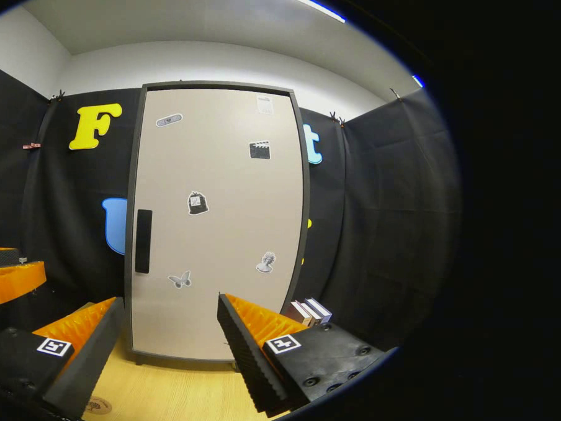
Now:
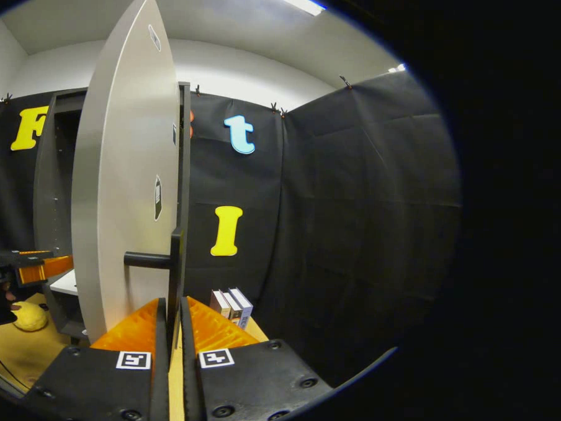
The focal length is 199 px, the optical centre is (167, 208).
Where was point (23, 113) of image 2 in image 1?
[81, 111]
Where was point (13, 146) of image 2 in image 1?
[72, 145]
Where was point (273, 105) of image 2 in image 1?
[333, 115]
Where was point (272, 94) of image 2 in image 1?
[327, 102]
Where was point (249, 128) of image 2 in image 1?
[315, 137]
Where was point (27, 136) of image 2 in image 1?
[88, 135]
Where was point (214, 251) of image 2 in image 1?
hidden
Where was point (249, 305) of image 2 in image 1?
[328, 314]
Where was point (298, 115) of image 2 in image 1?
[357, 125]
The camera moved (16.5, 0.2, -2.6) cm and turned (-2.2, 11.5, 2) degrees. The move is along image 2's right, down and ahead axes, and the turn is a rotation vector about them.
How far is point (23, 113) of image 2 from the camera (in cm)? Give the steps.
In image 1: (81, 111)
Lens distortion: too large to triangulate
Estimated depth ~ 80.5 cm
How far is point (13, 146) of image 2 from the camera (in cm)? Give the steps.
In image 1: (72, 145)
Lens distortion: too large to triangulate
Estimated depth ~ 80.3 cm
